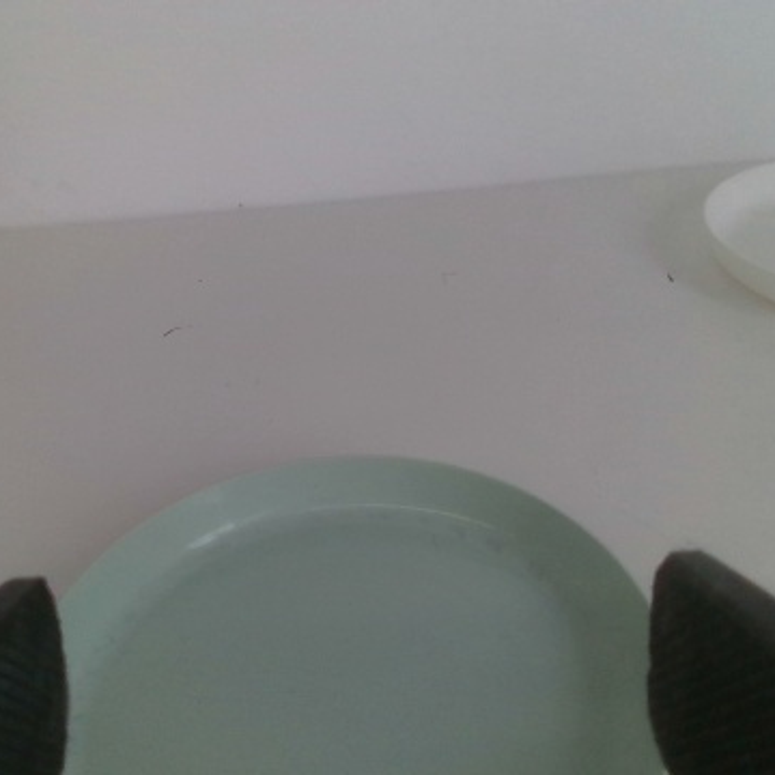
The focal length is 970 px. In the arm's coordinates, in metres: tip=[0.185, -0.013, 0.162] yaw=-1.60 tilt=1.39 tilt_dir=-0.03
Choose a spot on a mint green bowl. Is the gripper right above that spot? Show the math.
Mint green bowl: at (354, 625)
Going straight down, the gripper lands: below the picture
Offset right in the picture ≈ -0.003 m
Offset up in the picture ≈ 0.150 m
Picture right, in the arm's axes = (cos(yaw), sin(yaw)) = (cos(-1.60), sin(-1.60)) = (-0.029, -1.000)
Picture up, in the arm's axes = (-sin(yaw), cos(yaw)) = (1.000, -0.029)
Move = offset right × picture right + offset up × picture up = -0.003 × (-0.029, -1.000) + 0.150 × (1.000, -0.029) = (0.150, -0.001) m
Goal = tip + move = (0.185, -0.013) + (0.150, -0.001) = (0.335, -0.014) m
Length of the move = √(0.150² + (-0.001)²) = 0.150 m
Lined up (within 0.02 m)? 0.150 ≥ 0.02, so no
